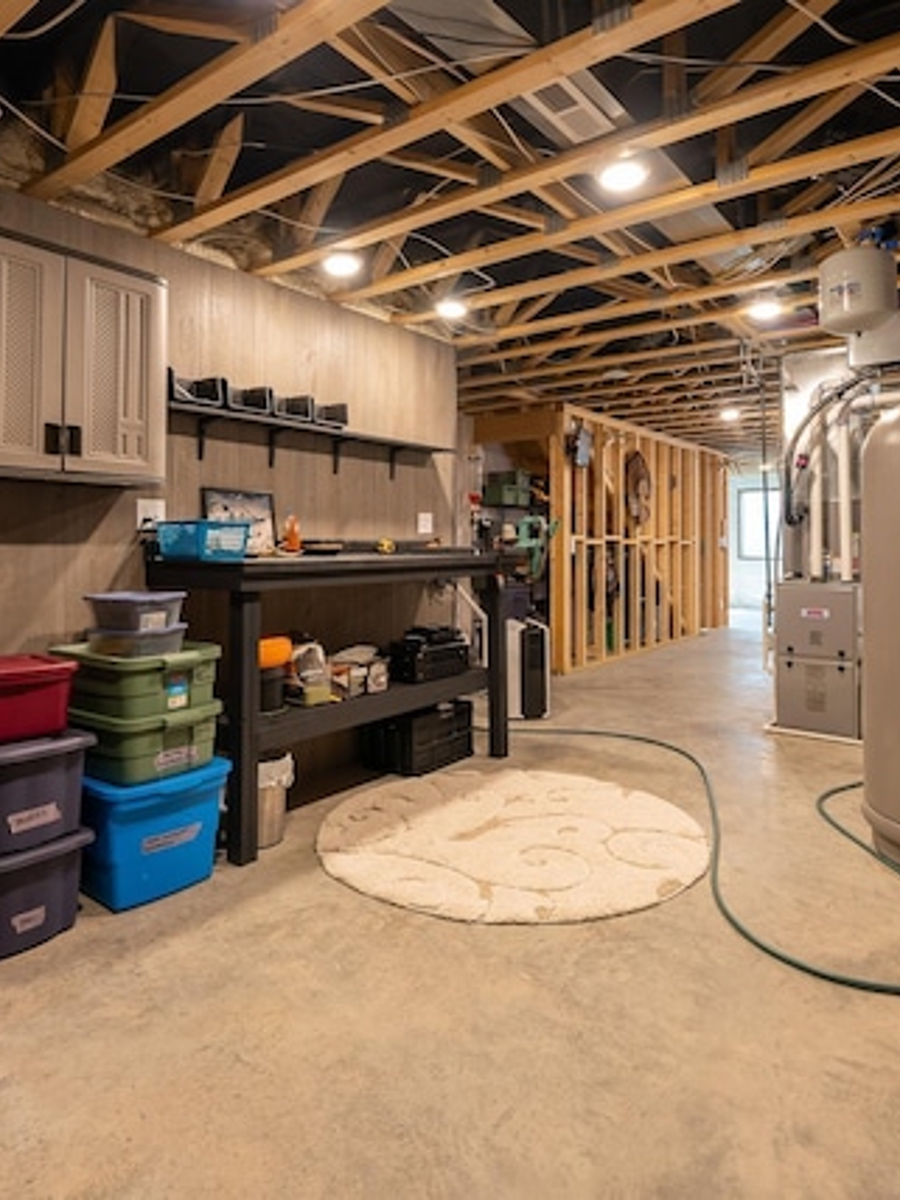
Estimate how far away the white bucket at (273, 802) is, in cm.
302.3
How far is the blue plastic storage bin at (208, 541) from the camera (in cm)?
291.6
